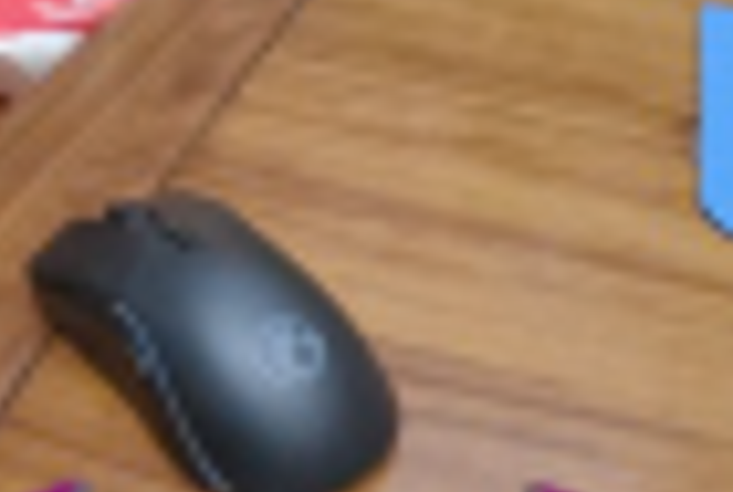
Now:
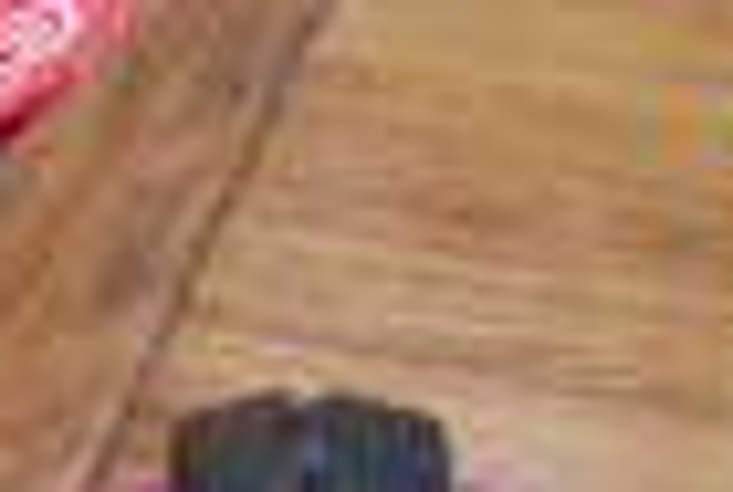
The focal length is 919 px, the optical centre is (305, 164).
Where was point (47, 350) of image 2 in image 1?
[133, 122]
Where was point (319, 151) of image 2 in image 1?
[337, 21]
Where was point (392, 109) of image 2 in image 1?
out of view
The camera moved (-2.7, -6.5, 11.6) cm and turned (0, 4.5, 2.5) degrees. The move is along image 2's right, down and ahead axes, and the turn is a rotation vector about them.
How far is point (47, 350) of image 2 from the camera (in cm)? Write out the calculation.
Match in image 1: (133, 122)
Lens distortion: too large to triangulate
Depth by eye ≈ 24.4 cm
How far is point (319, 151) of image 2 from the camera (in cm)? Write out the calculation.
Match in image 1: (337, 21)
Lens distortion: small
With the camera's turn undone = (337, 21) rotated by (0, -4.5, -2.5) degrees = (259, 21)
Parallax in y = 21 - 151 = -130 px
Pixels from centre = 21 - 164 = -143 px
Depth = (focal length × move down - pixels from centre × move ahead) / parallax = (919 × (-6.5) - (-143) × 11.6) / (-130) = (-5973.5 - (-1658.8)) / (-130) = -4314.7 / (-130) = 33.2 cm
